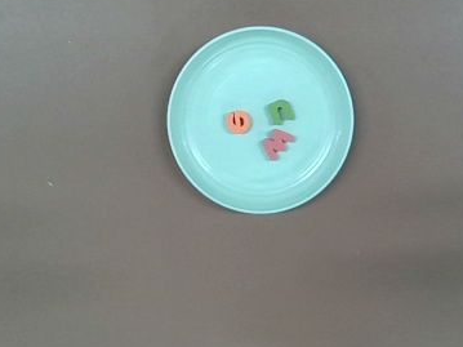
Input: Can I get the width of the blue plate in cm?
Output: It's about 19.7 cm across.
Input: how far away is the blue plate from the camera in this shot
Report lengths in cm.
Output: Close to 54.1 cm.
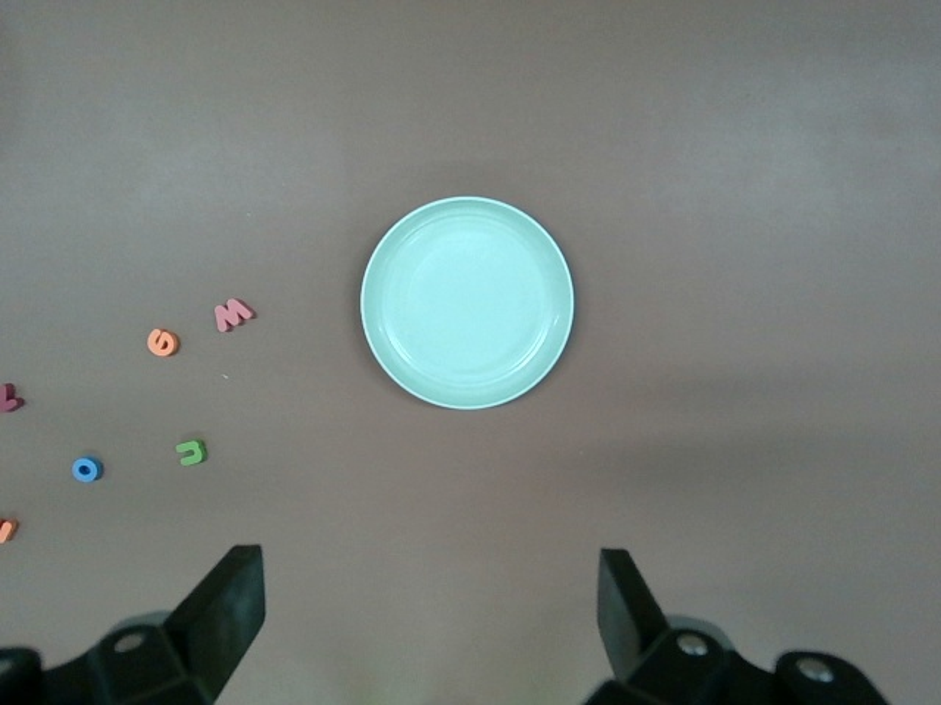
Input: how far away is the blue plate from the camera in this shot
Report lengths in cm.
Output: Close to 55.1 cm.
